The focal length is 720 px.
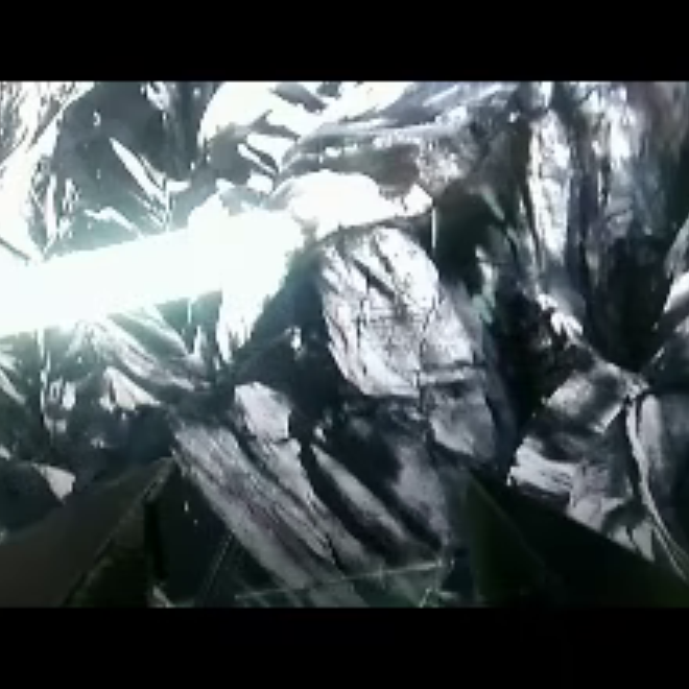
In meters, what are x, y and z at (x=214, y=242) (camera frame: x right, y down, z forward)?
(-0.059, -0.046, 0.328)

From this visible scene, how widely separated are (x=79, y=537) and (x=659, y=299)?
0.903ft

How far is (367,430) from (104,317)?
140mm

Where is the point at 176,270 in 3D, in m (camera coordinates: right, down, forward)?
(-0.078, -0.034, 0.334)

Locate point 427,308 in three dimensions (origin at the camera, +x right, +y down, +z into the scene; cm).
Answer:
(3.7, -1.6, 33.1)

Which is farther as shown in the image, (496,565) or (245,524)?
(245,524)

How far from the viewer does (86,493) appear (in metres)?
0.385

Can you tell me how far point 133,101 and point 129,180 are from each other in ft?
0.108

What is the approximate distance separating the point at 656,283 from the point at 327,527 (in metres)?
0.196

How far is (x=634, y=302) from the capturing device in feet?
1.053

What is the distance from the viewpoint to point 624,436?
0.343m

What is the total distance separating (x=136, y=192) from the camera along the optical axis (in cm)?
32.2

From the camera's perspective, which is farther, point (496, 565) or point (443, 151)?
point (443, 151)

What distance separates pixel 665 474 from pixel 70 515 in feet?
0.987

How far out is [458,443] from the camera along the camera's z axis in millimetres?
353

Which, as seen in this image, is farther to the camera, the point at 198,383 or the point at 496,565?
the point at 198,383

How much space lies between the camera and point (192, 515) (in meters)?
0.383

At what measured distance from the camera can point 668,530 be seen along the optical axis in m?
0.358

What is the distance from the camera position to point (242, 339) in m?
0.344

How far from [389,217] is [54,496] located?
0.782ft

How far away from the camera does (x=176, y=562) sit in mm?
395
